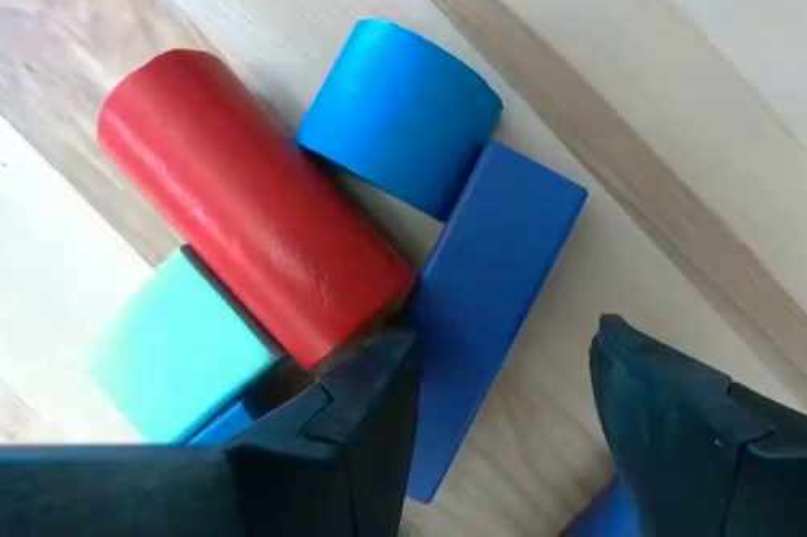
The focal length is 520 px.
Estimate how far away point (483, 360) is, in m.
0.10
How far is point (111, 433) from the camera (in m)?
0.12
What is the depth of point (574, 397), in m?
0.12
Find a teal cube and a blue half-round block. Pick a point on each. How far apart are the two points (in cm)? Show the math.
Teal cube: at (169, 352), depth ≈ 9.7 cm
Blue half-round block: at (399, 111), depth ≈ 9.7 cm
Difference across the image ≈ 6.2 cm
Depth difference = 9.7 - 9.7 = 0.0 cm
Total distance = √(difference across the image² + depth difference²) = √(6.2² + 0.0²) = 6.2 cm
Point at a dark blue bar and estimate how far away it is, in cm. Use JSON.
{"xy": [491, 303], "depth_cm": 10.1}
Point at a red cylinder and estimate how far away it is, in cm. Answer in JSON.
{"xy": [249, 224], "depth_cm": 9.0}
